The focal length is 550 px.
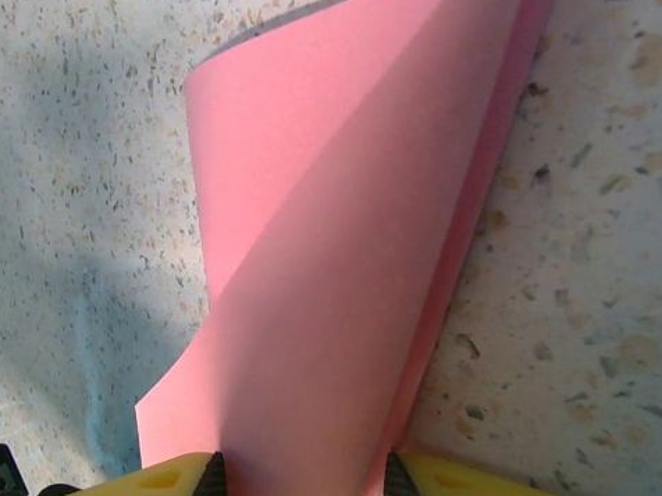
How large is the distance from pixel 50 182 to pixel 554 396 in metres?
0.182

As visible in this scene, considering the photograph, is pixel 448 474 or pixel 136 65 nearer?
pixel 448 474

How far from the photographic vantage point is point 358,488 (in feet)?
0.315

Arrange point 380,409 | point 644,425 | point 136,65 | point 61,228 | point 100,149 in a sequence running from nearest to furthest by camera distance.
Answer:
point 644,425
point 380,409
point 136,65
point 100,149
point 61,228

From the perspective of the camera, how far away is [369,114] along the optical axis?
0.084 meters

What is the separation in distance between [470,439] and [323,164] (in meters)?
0.050

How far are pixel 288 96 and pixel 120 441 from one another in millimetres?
140

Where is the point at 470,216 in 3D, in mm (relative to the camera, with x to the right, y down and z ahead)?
(20, -4, 79)

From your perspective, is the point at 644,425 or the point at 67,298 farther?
the point at 67,298

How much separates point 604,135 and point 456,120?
0.059ft

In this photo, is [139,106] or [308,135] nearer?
[308,135]

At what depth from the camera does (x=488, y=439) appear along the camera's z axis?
0.273 ft

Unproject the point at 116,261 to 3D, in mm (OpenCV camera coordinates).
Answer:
(-66, 4, 164)

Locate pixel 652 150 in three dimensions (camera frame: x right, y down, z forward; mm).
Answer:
(37, -11, 65)

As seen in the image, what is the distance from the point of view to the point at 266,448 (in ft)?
0.314

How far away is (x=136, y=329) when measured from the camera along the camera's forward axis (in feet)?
0.524

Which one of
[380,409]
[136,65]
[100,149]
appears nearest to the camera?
[380,409]

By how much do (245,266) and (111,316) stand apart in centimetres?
9.2

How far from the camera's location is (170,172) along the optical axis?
13.6 cm

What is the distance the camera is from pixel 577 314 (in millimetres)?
72

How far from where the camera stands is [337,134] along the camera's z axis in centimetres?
8.8

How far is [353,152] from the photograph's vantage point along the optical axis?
86 millimetres

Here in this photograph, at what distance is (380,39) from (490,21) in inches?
0.67
